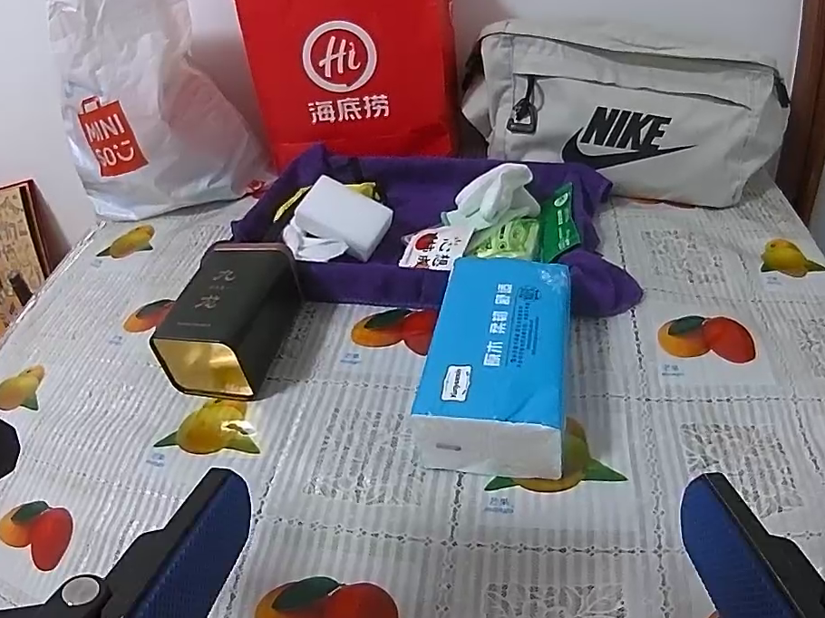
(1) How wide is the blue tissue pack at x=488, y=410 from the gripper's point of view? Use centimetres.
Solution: 8.6 centimeters
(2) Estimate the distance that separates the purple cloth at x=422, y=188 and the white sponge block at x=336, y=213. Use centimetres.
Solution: 13.9 centimeters
